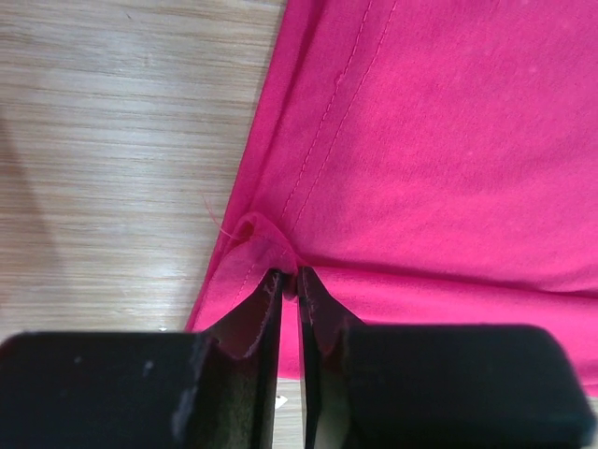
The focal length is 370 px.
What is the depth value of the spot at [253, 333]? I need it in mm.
about 80 millimetres
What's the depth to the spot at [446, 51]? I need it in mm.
about 110 millimetres
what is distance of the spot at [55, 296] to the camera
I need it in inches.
about 6.4 inches
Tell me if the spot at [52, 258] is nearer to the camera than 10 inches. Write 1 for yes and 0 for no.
1
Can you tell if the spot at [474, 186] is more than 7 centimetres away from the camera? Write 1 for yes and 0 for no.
1
